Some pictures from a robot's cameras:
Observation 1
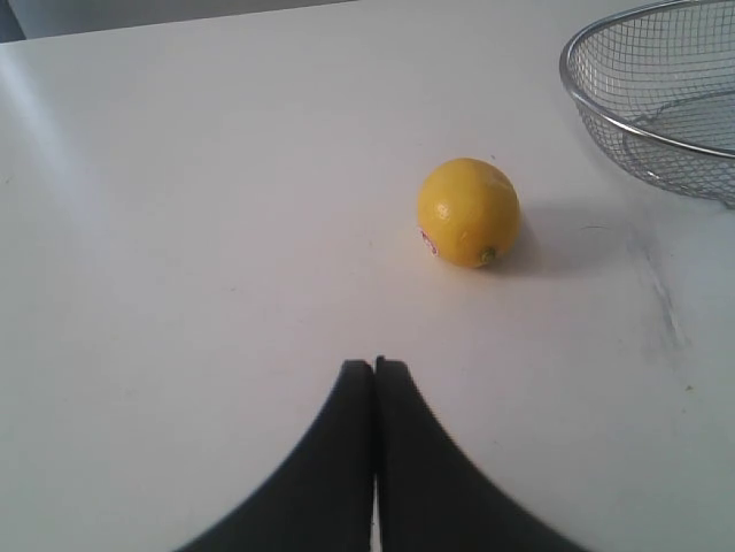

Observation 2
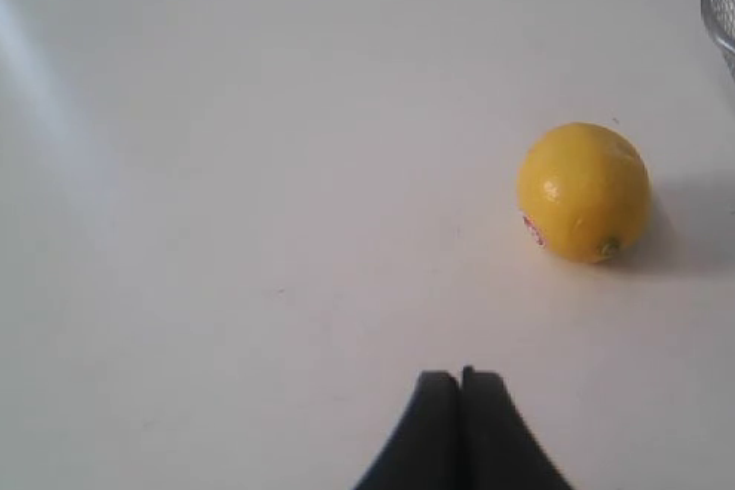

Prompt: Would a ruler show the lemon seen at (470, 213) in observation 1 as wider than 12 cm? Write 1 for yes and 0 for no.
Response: 0

